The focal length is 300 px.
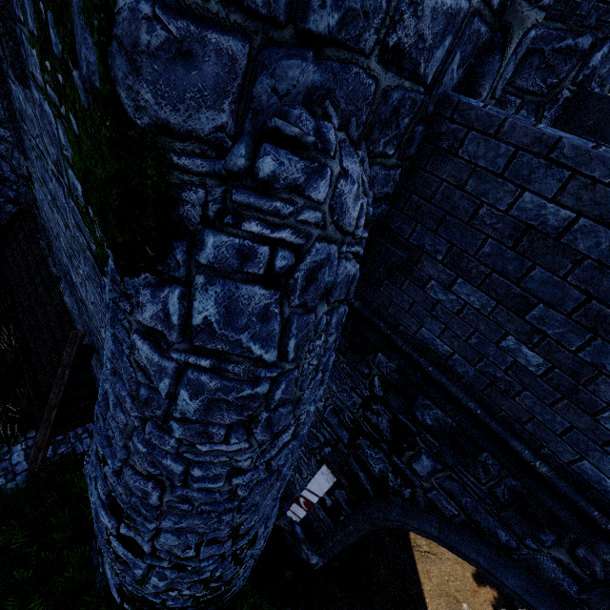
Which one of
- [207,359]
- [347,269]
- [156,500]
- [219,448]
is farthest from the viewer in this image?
[156,500]

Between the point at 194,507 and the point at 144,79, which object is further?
the point at 194,507

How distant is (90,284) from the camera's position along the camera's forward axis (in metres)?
3.91

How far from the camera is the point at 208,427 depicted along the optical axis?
280 cm

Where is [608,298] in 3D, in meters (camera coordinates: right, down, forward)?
(2.44, -0.05, 2.45)

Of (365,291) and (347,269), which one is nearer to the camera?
(347,269)

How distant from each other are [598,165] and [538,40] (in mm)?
4394

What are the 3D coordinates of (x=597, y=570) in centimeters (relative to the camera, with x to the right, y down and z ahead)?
(332, 302, 347)

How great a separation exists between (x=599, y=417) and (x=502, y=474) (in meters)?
1.77

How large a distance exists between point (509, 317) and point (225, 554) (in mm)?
5141

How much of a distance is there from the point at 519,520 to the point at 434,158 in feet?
14.7

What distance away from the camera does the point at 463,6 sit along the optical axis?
2373 millimetres

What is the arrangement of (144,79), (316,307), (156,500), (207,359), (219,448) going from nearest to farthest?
(144,79)
(207,359)
(316,307)
(219,448)
(156,500)

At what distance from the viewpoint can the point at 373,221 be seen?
11.8ft

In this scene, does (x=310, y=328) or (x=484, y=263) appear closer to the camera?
(x=310, y=328)

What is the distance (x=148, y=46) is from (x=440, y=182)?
108 inches

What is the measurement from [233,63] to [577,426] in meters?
3.97

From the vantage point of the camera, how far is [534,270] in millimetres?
2764

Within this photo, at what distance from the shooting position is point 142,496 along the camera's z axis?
3809 mm

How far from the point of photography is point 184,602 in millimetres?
5477

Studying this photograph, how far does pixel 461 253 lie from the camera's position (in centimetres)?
318

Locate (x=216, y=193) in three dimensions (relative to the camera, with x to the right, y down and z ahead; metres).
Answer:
(-0.58, -0.73, 2.01)

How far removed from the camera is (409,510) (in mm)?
5258
